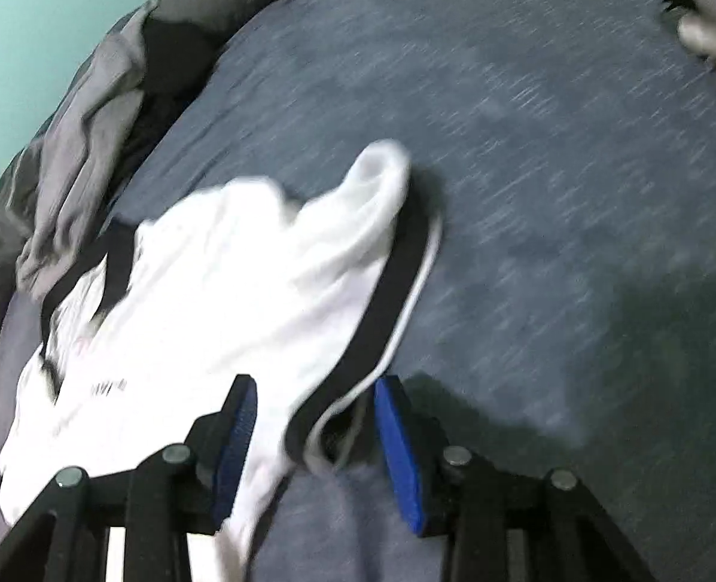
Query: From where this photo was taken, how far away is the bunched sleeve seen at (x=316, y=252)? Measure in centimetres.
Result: 17.6 cm.
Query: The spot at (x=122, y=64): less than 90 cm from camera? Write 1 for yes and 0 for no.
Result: 1
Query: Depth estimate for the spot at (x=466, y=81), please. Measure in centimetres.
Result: 19.0 cm.
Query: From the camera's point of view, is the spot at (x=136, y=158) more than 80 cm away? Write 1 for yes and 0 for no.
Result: 0
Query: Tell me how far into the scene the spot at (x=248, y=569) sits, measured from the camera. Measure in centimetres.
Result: 13.8 cm.
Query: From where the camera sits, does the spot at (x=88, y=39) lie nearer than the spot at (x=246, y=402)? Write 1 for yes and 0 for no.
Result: 0
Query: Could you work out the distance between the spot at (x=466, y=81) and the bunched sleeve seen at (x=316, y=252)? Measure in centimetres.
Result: 14.1 cm.
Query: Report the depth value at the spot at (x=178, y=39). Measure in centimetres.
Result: 42.9 cm.
